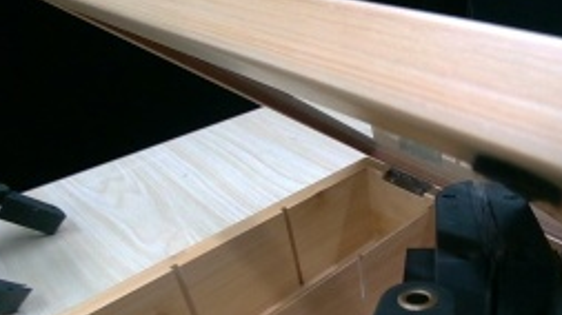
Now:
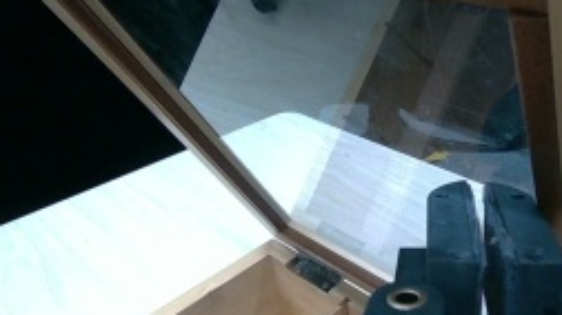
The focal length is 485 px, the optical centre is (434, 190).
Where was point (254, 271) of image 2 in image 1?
[351, 182]
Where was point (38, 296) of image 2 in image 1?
[150, 215]
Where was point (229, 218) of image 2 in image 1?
[309, 161]
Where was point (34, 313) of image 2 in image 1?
[148, 228]
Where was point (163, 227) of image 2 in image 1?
[250, 166]
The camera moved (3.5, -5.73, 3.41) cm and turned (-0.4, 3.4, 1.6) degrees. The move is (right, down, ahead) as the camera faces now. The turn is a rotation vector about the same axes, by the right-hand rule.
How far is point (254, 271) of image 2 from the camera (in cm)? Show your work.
Same point in image 1: (351, 182)
Lens distortion: small
Without the rotation = (351, 182) rotated by (0.4, -3.4, -1.6) degrees = (321, 181)
Disparity in y = 181 - 271 = -90 px
Pixels from centre = 181 - 190 = -9 px
Depth = (focal length * move down - pixels from centre * move ahead) / disparity = (485 * (-5.73) - (-9) * 3.41) / (-90) = (-2779.05 - (-30.69)) / (-90) = -2748.36 / (-90) = 30.5 cm
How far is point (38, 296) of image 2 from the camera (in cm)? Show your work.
Same point in image 1: (150, 215)
Lens distortion: small
Without the rotation = (150, 215) rotated by (0.4, -3.4, -1.6) degrees = (111, 221)
Disparity in y = 221 - 296 = -75 px
Pixels from centre = 221 - 190 = 31 px
Depth = (focal length * move down - pixels from centre * move ahead) / disparity = (485 * (-5.73) - 31 * 3.41) / (-75) = (-2779.05 - 105.71) / (-75) = -2884.76 / (-75) = 38.5 cm
